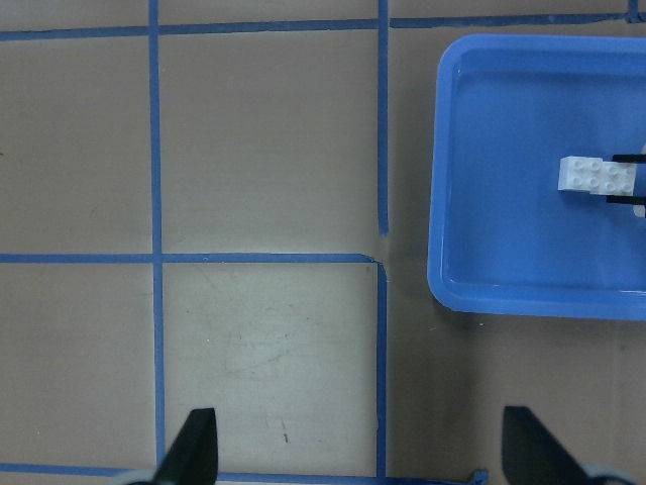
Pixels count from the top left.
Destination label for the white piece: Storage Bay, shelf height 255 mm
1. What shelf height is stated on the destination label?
255 mm
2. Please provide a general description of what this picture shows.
The picture shows a flat, brownish-grey surface marked with strips of tape, a blue tray holding a white studded toy brick piece, and dark gripper fingers at the bottom edge.
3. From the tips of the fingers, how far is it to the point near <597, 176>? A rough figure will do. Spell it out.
forty centimetres
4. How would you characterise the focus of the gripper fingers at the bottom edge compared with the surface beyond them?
The gripper fingers are blurred, whereas the surface beyond them is reasonably sharp.
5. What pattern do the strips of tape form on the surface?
A grid of rectangles
